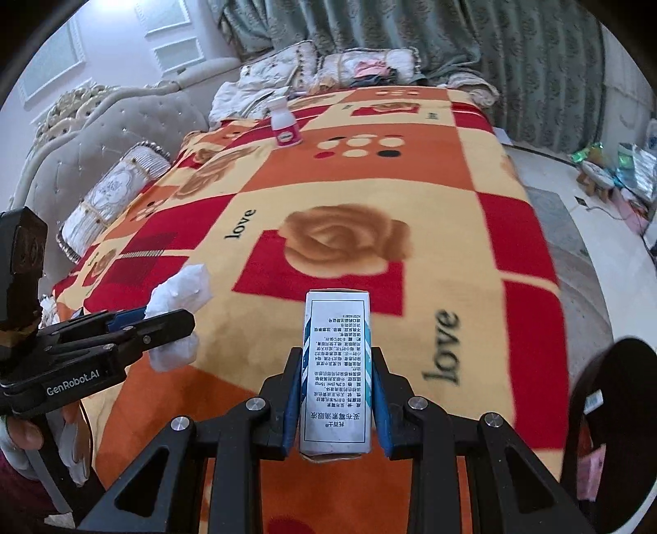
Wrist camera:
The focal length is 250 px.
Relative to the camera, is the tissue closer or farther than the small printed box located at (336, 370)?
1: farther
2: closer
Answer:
1
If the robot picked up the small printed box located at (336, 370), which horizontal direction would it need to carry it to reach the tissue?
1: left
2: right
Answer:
1
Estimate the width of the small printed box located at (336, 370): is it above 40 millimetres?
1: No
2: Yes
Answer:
1
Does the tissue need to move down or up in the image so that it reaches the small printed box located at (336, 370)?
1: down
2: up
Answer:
1
